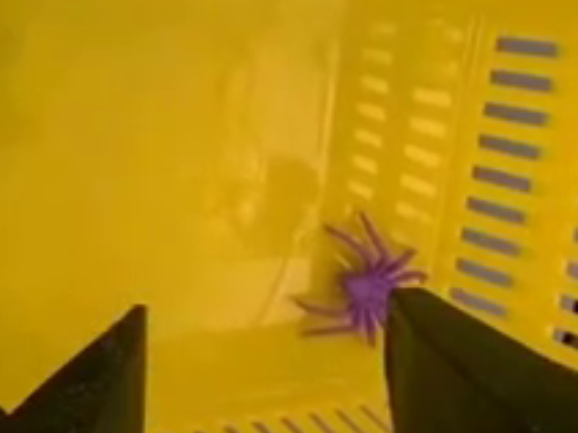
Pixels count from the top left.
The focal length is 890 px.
1. I'm trying to tell which is farther from the camera, pixel (53, 212) or pixel (519, 110).
pixel (519, 110)
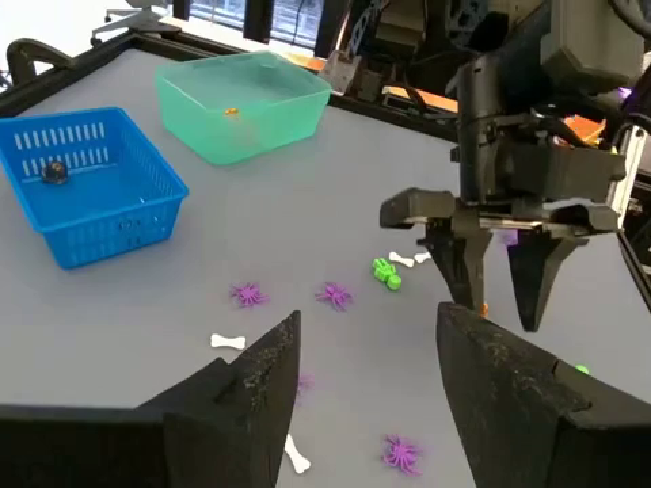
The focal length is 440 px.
2. I'm trying to tell which is farther from the camera, pixel (251, 427) or pixel (345, 73).
pixel (345, 73)
